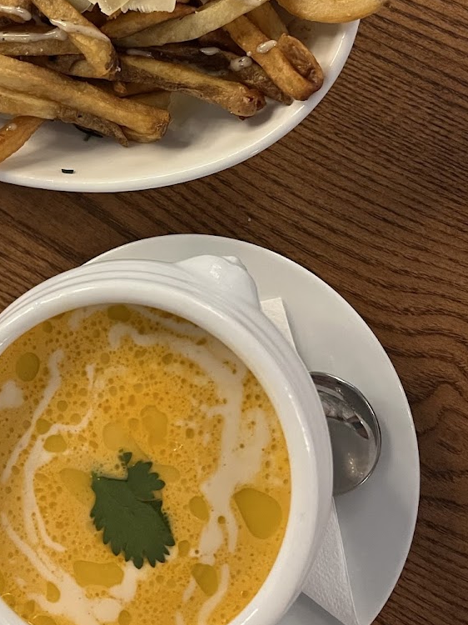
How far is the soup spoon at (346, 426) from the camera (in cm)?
32.8
